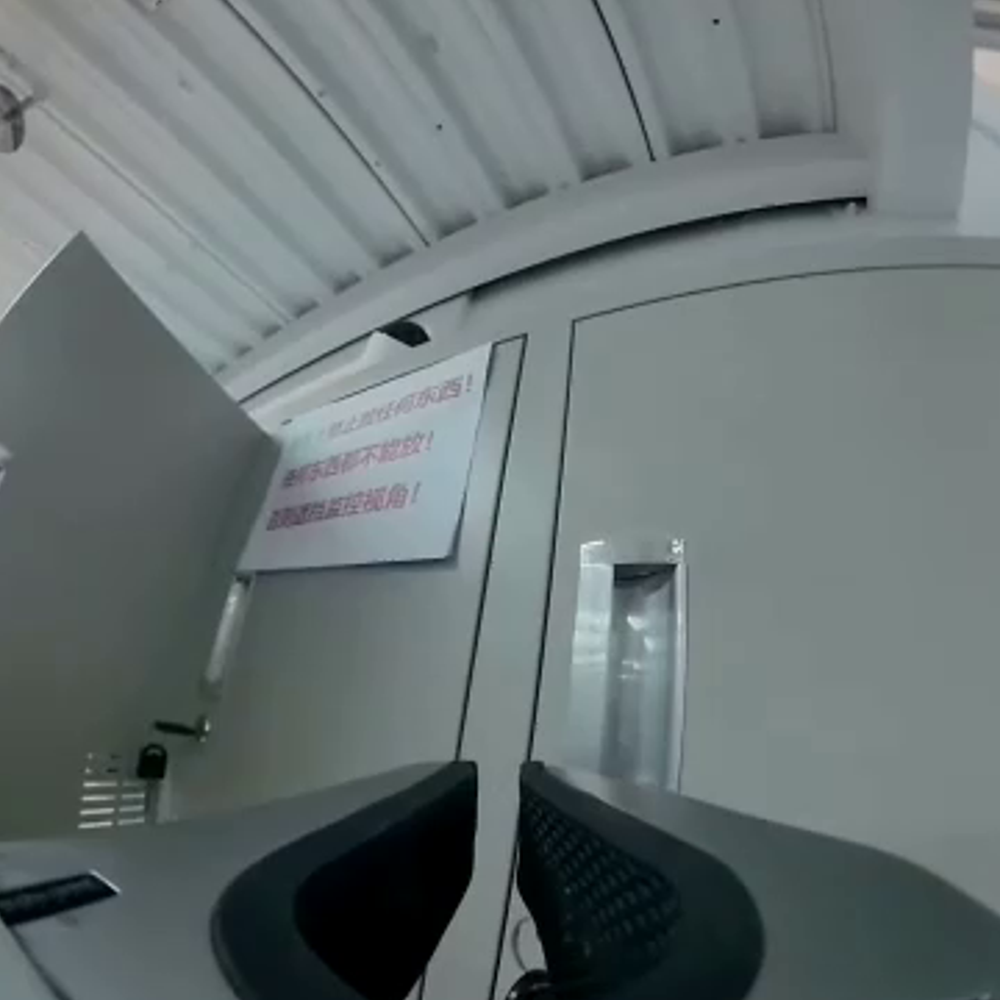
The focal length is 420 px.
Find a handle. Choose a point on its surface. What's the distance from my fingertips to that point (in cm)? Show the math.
Where the fingertips would meet: pixel (474, 750), depth ≈ 10.7 cm
Handle: pixel (626, 662), depth ≈ 14.6 cm
Ahead = object depth − fingertip depth = 14.6 − 10.7 = 3.9 cm
Right of the fingertips ≈ 5.2 cm
Down from the fingertips ≈ -1.4 cm
Distance = √(ahead² + right² + down²) = √(3.9² + 5.2² + (-1.4)²) = 6.6 cm
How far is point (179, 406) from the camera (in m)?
0.278
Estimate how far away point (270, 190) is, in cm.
97.3
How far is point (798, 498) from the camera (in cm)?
13.7
